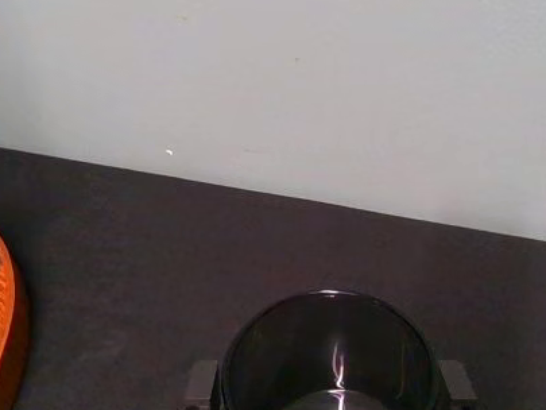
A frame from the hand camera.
> Pixel (277, 119) is how far from the camera in cm? Reply in plain English.
Pixel (277, 119) sits about 33.2 cm away.
> How far off is pixel (499, 382) from whoever took this picture in cm? Reply in plain English.
22.0 cm.
> What's the distance to pixel (50, 368) from the camera position in cm? Reply in plain English.
Approximately 25.6 cm.
> Quick one: depth of pixel (41, 316) in cm? Reply in plain English.
I'd say 28.7 cm.
